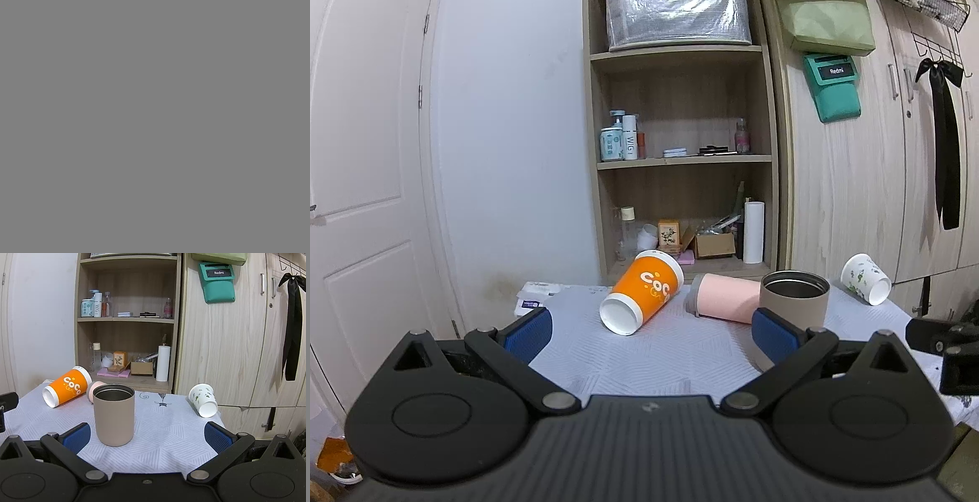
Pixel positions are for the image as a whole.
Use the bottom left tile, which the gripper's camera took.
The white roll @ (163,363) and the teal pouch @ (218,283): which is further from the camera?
I'd go with the white roll.

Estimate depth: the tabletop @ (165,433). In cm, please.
Its depth is about 37.0 cm.

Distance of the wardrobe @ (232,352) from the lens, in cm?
It's about 71.6 cm away.

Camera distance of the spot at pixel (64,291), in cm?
Roughly 104.8 cm.

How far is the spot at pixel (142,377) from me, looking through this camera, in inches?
Approximately 37.1 in.

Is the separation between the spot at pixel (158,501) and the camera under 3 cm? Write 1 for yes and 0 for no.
0

